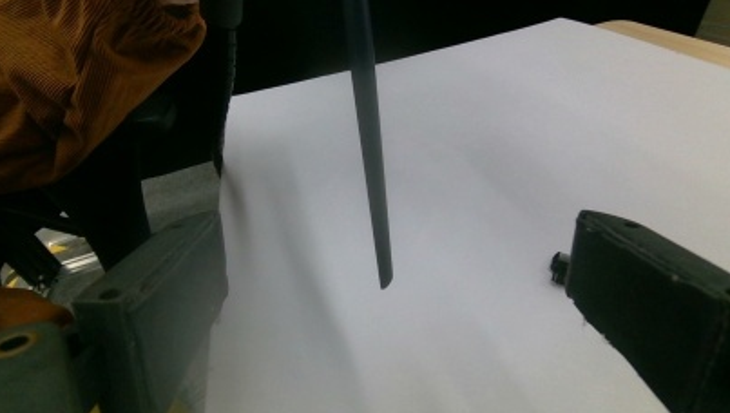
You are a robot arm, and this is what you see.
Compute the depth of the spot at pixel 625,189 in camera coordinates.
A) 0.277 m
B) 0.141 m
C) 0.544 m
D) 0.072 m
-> A) 0.277 m
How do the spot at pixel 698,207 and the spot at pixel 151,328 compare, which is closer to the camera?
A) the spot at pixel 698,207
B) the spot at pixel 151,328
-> B) the spot at pixel 151,328
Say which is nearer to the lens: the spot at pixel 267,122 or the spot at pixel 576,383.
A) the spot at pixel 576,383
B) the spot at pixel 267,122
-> A) the spot at pixel 576,383
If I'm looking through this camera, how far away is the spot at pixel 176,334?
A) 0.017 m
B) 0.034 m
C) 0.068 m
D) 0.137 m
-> C) 0.068 m
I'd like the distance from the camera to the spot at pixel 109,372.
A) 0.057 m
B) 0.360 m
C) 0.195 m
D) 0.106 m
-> A) 0.057 m
